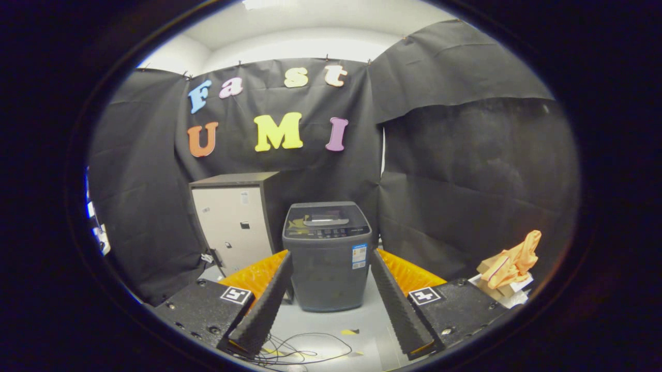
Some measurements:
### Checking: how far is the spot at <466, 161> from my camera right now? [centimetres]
54.4

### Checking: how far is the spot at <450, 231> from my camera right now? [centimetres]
66.0

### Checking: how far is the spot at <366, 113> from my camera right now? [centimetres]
118.1

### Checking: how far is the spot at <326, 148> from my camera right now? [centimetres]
123.0

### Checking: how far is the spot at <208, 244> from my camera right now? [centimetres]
60.4

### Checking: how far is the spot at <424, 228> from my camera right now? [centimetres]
83.6

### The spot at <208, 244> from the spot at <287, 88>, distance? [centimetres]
133.9

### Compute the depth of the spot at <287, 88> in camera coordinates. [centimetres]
105.4

